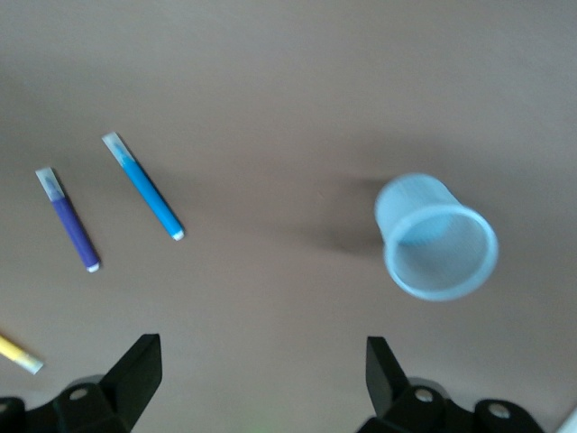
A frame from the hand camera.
How far is it from the fingertips to the pale blue cup, in centimetres? Digits only.
26.7
Along the approach axis only, how far from the fingertips to the blue marker at (113, 142), in centimetres? Digits only.
22.4
distance camera the purple marker at (52, 188)
I need it in centimetres. Digits only.
39.3
